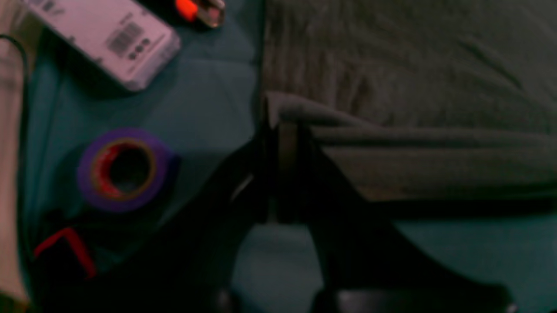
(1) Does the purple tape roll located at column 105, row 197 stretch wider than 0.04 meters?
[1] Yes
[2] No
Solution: 1
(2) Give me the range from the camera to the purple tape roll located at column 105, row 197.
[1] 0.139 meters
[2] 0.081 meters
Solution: 1
